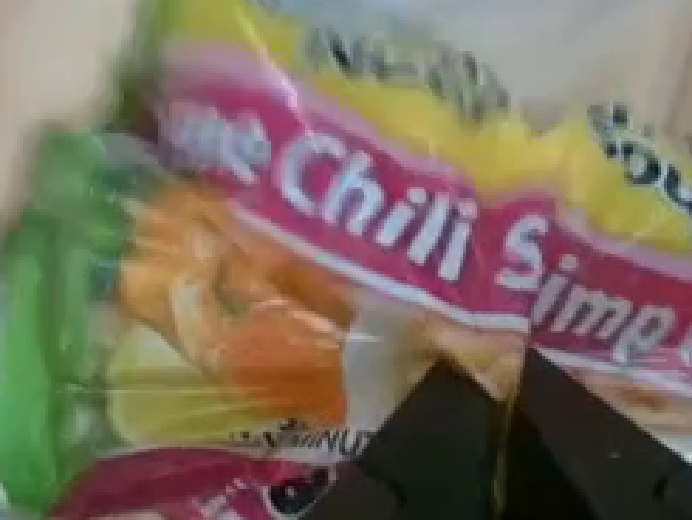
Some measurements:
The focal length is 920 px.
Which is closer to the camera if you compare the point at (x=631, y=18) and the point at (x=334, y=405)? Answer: The point at (x=334, y=405)
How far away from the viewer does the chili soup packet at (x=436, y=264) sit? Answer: About 0.110 metres
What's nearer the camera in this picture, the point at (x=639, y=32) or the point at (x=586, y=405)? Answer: The point at (x=586, y=405)
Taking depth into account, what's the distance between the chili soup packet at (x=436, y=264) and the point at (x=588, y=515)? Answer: About 0.048 metres
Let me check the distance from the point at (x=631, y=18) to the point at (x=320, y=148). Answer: About 0.207 metres
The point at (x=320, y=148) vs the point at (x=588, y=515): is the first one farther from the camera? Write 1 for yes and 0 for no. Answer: 1
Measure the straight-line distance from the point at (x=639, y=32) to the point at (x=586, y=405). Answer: About 0.234 metres
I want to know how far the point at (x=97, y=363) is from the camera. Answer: About 0.123 metres
